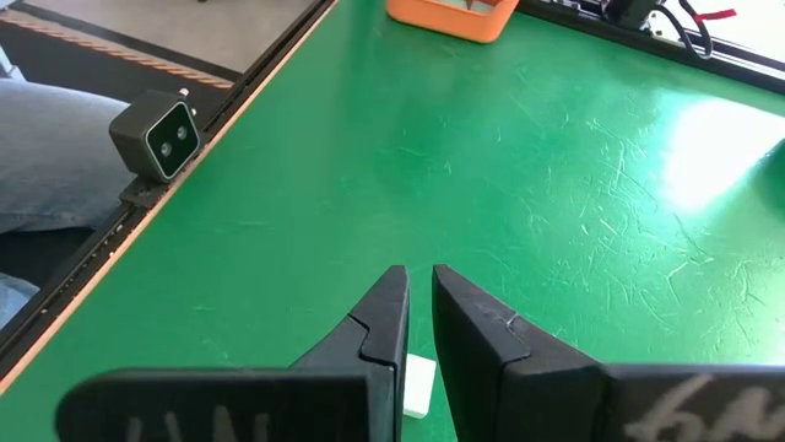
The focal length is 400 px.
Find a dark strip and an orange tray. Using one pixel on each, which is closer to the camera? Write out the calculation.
Dark strip: at (153, 53), depth ≈ 144.3 cm
Orange tray: at (472, 25), depth ≈ 43.9 cm
Depths: 43.9 < 144.3
Closer: orange tray
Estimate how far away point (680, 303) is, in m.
0.297
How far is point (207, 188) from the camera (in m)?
0.289
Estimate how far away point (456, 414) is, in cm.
8.4
